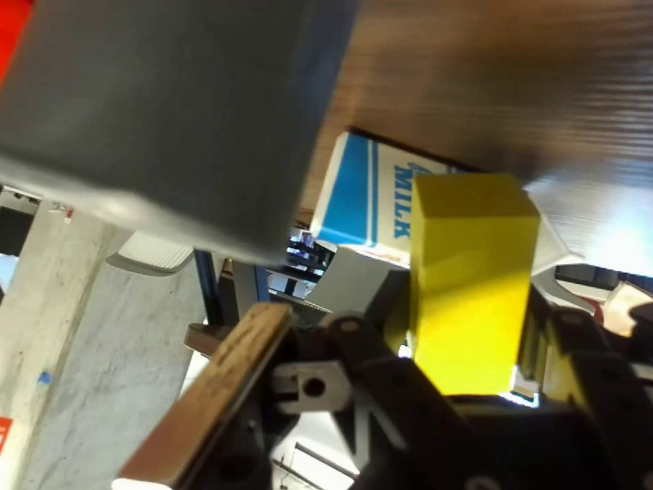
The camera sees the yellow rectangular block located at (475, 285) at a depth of 139 mm.
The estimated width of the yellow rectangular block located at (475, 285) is 33 mm.
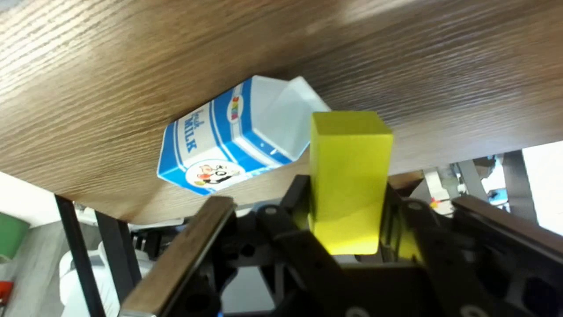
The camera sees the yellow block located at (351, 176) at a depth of 135 mm.
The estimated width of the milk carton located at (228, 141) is 52 mm.
